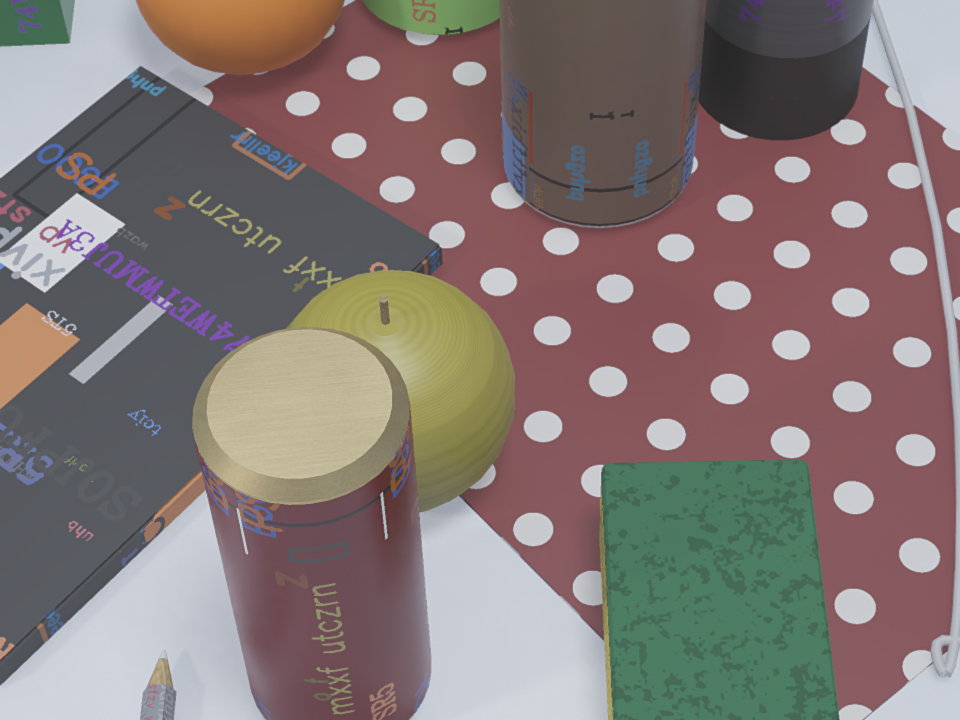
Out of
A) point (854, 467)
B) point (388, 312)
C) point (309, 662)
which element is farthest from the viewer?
point (854, 467)

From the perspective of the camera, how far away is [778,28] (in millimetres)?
699

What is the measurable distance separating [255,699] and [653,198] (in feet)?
0.728

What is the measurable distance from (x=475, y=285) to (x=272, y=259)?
68 millimetres

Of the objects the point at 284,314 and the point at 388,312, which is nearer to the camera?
the point at 388,312

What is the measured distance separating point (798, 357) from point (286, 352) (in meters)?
0.222

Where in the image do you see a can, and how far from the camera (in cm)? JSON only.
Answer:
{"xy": [318, 524], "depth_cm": 50.5}

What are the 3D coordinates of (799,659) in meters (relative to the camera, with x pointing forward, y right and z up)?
(0.574, 0.087, -0.082)

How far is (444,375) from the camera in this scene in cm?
60.2

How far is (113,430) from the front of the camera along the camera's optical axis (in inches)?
25.94

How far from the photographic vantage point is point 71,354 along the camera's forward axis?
67.8 centimetres

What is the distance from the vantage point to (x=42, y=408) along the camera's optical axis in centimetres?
66.5

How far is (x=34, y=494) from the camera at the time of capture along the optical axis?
645 millimetres

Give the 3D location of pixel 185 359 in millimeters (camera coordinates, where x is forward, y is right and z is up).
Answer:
(676, -94, 0)

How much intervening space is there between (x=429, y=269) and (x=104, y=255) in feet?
0.356

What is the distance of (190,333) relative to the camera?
0.682 m

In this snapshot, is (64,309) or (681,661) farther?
(64,309)

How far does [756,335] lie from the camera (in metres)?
0.688
